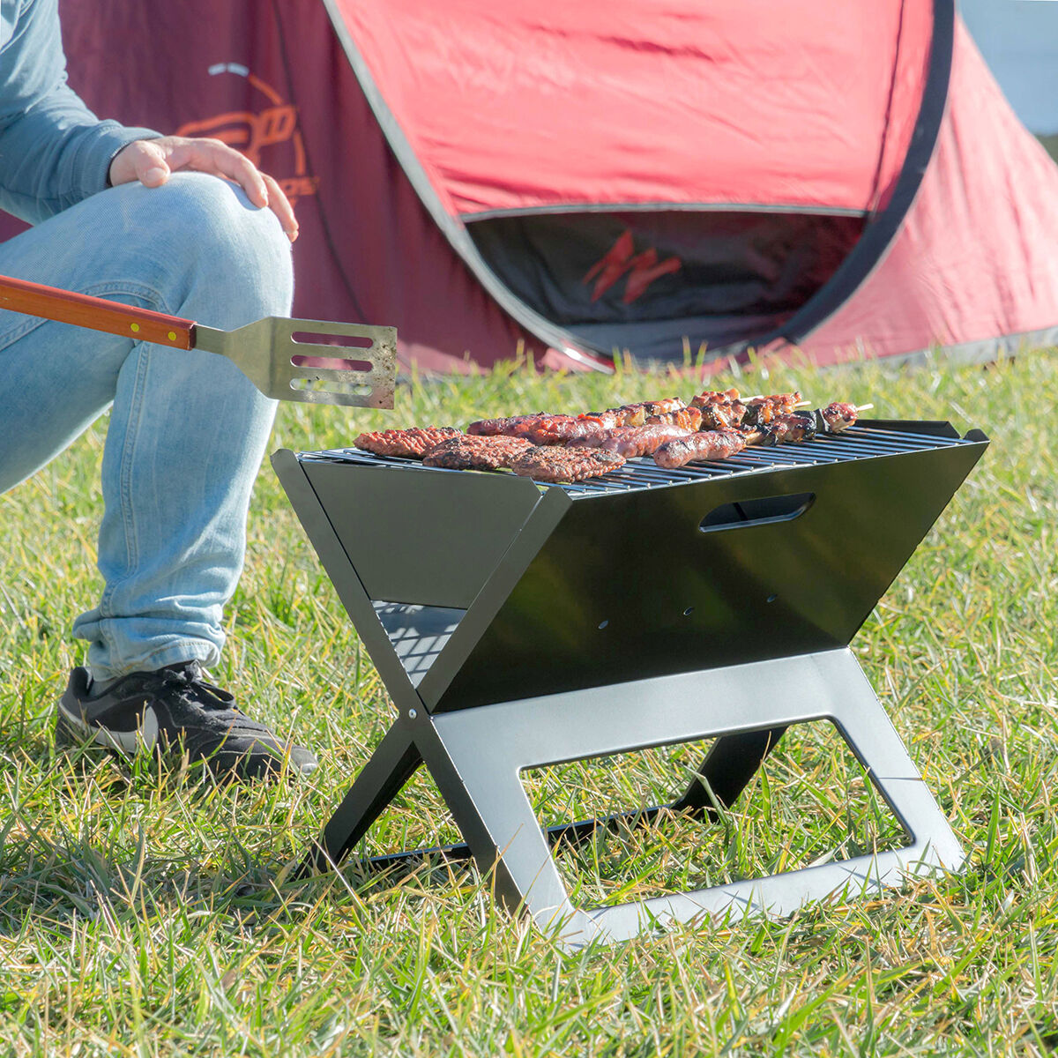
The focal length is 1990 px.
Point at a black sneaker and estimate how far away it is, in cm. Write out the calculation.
Location: (174, 723)
Edges: (62, 697), (313, 755)
Span in the image = sqrt((313 - 62)**2 + (755 - 697)**2) = 258 px
Physical span ~ 23.3 cm
Distance from the camera = focal length * physical span / span in the image = 1990 * 23.3 / 258 = 179.7 cm
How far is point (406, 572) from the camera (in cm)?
149.9
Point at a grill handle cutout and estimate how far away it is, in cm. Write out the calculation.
Location: (756, 512)
Edges: (698, 525), (815, 501)
Span in the image = sqrt((815 - 698)**2 + (525 - 501)**2) = 119 px
Physical span ~ 9.6 cm
Distance from the camera = focal length * physical span / span in the image = 1990 * 9.6 / 119 = 160.5 cm
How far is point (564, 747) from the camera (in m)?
1.500
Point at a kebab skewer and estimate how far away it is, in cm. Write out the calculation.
Location: (760, 435)
Edges: (654, 458), (866, 409)
Span in the image = sqrt((866 - 654)**2 + (458 - 409)**2) = 218 px
Physical span ~ 17.6 cm
Distance from the camera = focal length * physical span / span in the image = 1990 * 17.6 / 218 = 160.7 cm
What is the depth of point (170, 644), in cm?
180.1
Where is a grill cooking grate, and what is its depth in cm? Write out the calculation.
Location: (696, 473)
Edges: (300, 457), (972, 441)
Span in the image = sqrt((972 - 300)**2 + (457 - 441)**2) = 672 px
Physical span ~ 51.1 cm
Distance from the camera = focal length * physical span / span in the image = 1990 * 51.1 / 672 = 151.3 cm
